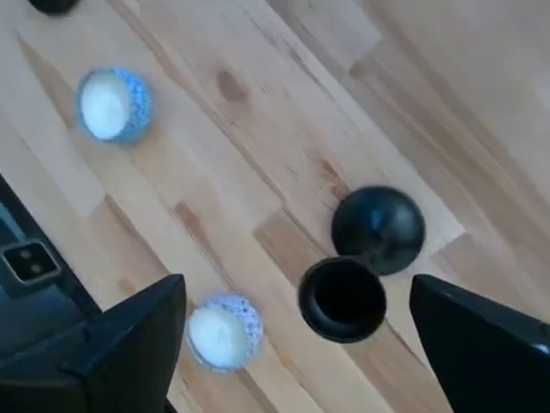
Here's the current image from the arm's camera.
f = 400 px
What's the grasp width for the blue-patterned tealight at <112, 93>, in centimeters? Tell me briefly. For the blue-patterned tealight at <112, 93>, the width is 6.7 centimeters.
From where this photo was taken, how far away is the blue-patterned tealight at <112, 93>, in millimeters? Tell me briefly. Measured from the camera, the blue-patterned tealight at <112, 93> is 327 millimeters away.
